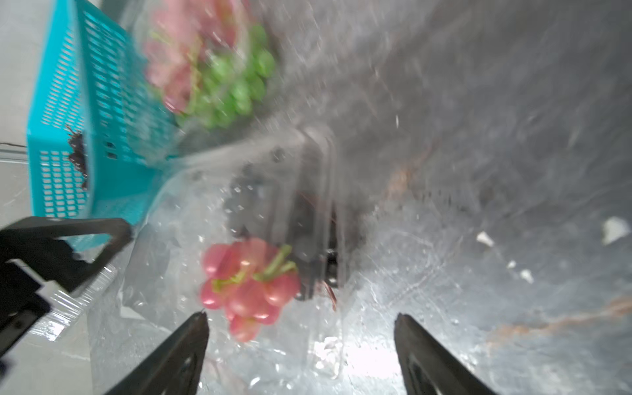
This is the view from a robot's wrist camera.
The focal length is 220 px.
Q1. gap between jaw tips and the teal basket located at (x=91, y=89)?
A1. About 11.0 in.

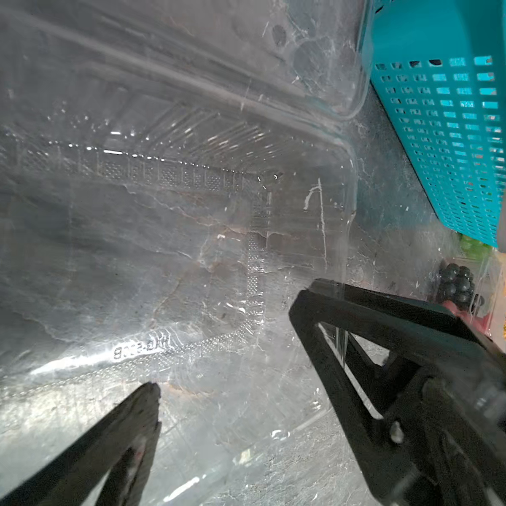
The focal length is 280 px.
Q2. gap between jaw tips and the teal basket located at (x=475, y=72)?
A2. About 7.5 in.

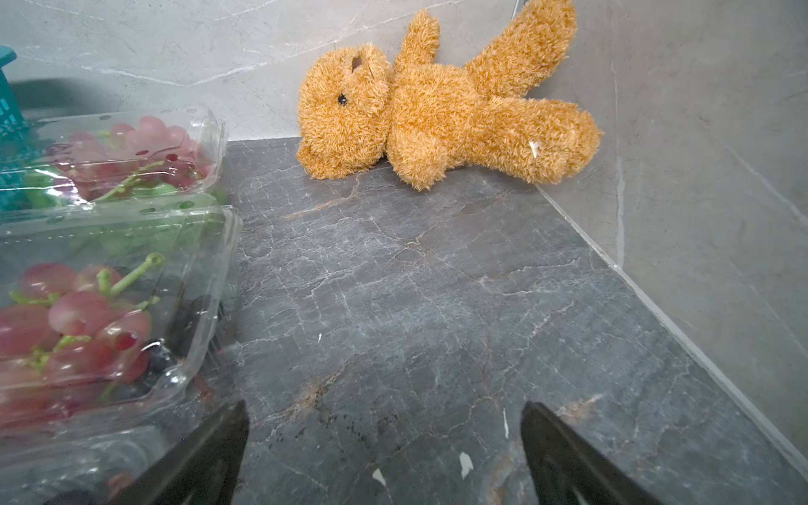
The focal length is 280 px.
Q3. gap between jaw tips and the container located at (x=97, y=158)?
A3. About 10.4 in.

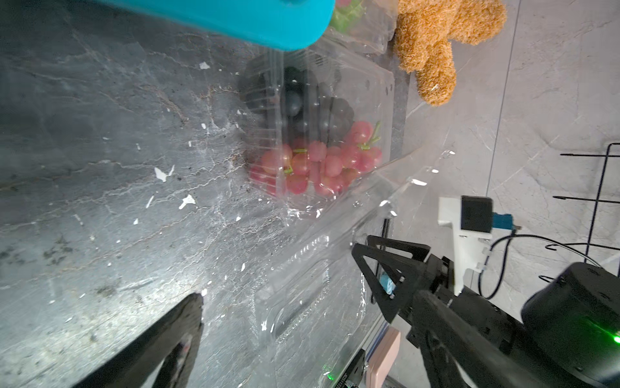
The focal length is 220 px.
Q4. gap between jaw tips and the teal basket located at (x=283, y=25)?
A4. About 4.0 in.

